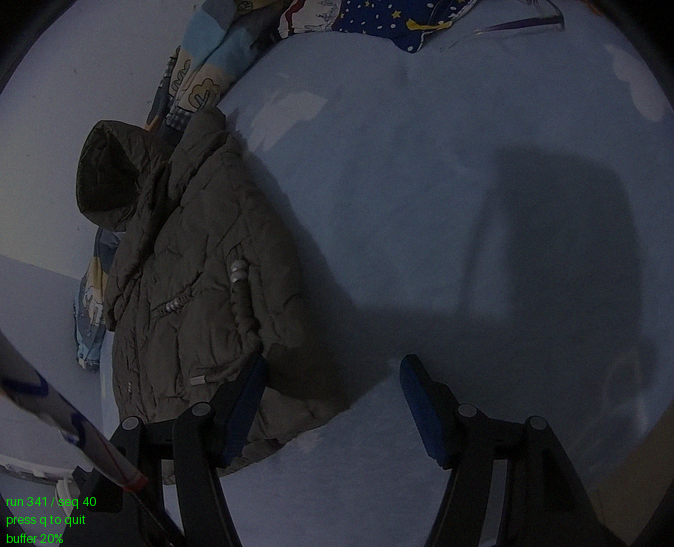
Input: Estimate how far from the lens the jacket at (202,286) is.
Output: 17.7 cm
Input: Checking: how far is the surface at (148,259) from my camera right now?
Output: 32.6 cm
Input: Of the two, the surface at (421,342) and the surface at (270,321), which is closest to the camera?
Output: The surface at (421,342)
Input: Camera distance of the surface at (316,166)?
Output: 18.2 cm
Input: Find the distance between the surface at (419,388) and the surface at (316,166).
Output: 16.7 cm
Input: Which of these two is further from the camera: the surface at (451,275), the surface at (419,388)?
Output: The surface at (451,275)
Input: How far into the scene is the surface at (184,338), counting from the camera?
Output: 17.6 cm
